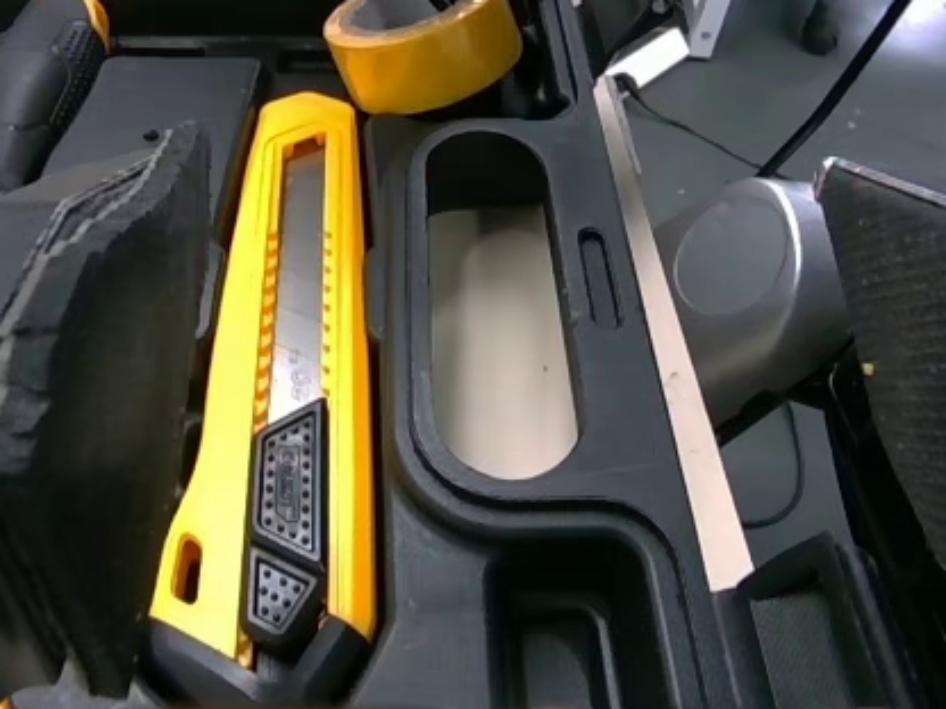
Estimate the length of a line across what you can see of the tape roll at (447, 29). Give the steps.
True span ≈ 4.2 cm
Endpoints: (340, 71), (507, 7)
Apparent span = √((507 − 340)² + (71 − 7)²) = 179 px
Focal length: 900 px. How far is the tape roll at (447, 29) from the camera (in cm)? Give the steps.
Depth = focal length × true span ÷ apparent span = 900 × 4.2 ÷ 179 = 21.1 cm
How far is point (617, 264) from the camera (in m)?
0.184
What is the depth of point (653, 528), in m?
0.146
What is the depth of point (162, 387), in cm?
8.0
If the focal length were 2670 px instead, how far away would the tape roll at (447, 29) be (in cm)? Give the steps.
Depth = focal length × true span ÷ apparent span = 2670 × 4.2 ÷ 179 = 62.6 cm
